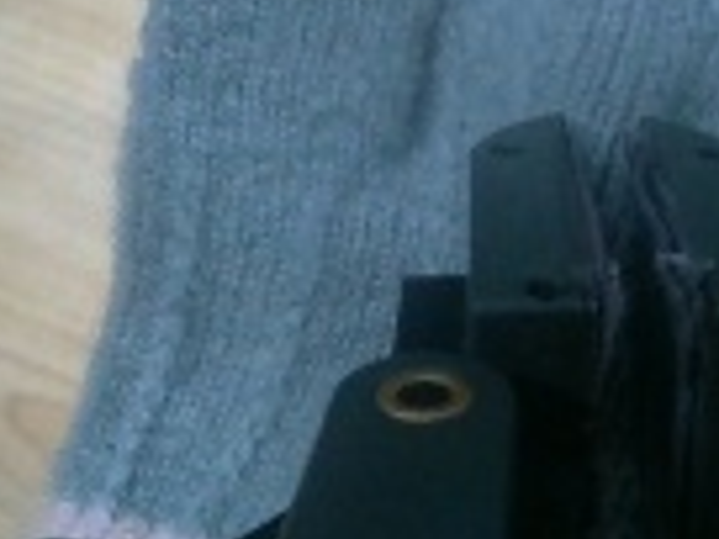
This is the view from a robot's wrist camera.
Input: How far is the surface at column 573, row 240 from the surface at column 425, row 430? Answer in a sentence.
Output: Taking depth into account, the surface at column 573, row 240 and the surface at column 425, row 430 are 0.8 inches apart.
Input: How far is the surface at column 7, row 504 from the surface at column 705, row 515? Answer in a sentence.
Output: Taking depth into account, the surface at column 7, row 504 and the surface at column 705, row 515 are 6.2 inches apart.
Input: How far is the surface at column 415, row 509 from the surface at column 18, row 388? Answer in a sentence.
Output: Taking depth into account, the surface at column 415, row 509 and the surface at column 18, row 388 are 6.7 inches apart.
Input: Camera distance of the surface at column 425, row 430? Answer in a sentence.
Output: From where the picture was taken, the surface at column 425, row 430 is about 2.7 inches away.
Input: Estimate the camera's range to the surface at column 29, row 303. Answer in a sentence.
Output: From the viewpoint of this photo, the surface at column 29, row 303 is 9.0 inches away.
